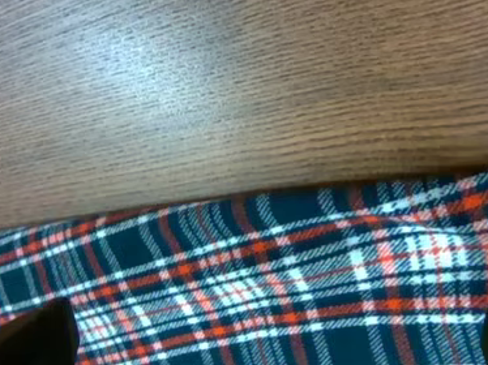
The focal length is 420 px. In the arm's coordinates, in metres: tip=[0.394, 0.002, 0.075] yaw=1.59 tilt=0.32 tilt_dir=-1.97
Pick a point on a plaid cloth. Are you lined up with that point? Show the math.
Plaid cloth: at (289, 295)
Where the gripper would land: (344, 204)
Error right in the picture ≈ -0.024 m
Error up in the picture ≈ -0.050 m
Picture right, in the arm's axes = (cos(yaw), sin(yaw)) = (cos(1.59), sin(1.59)) = (-0.019, 1.000)
Picture up, in the arm's axes = (-sin(yaw), cos(yaw)) = (-1.000, -0.019)
Move = error right * picture right + error up * picture up = -0.024 * (-0.019, 1.000) + (-0.050) * (-1.000, -0.019) = (0.050, -0.023) m
Target = tip + move = (0.394, 0.002) + (0.050, -0.023) = (0.444, -0.021) m
Length of the move = sqrt(0.050^2 + (-0.023)^2) = 0.055 m
Lined up (within 0.02 m)? 0.055 >= 0.02, so no
